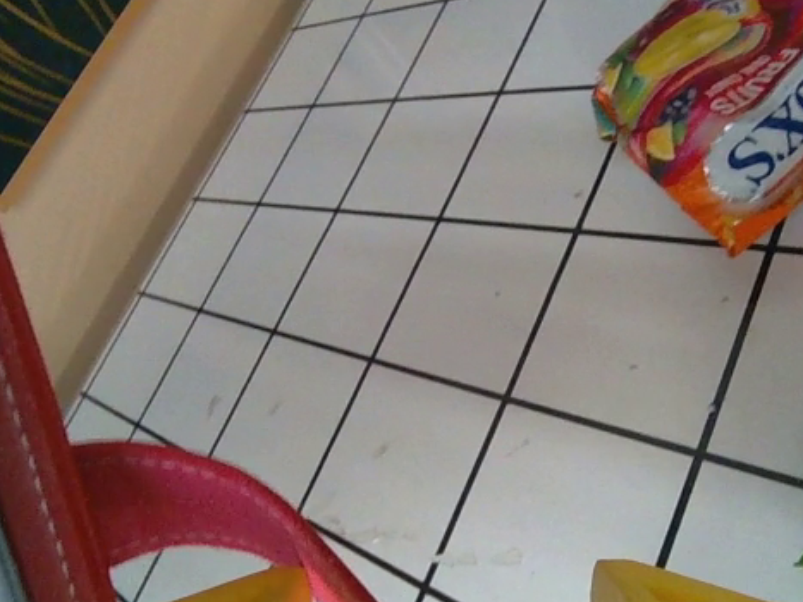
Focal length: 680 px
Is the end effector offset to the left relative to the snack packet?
yes
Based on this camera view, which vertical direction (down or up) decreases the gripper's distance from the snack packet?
up
